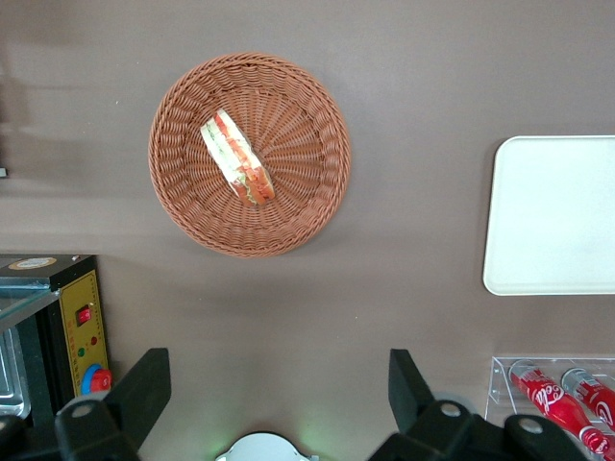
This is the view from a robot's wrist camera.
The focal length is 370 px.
Of the basket at 307,206 and the sandwich at 236,156, the one in front from the camera's view is the sandwich.
The distance from the camera to the spot at pixel 473,67 is twenty-two inches.
As far as I can tell, the spot at pixel 113,266 is twenty-five inches from the camera.
Looking through the camera, the spot at pixel 194,15 is about twenty-two inches away.
The distance between the lens and the spot at pixel 278,422 is twenty-eight inches.
From where the picture was taken, the spot at pixel 159,47 is about twenty-two inches away.
In camera coordinates, the spot at pixel 366,236 has a depth of twenty-five inches.
Along the camera's viewing axis, the spot at pixel 576,157 is twenty-three inches out.
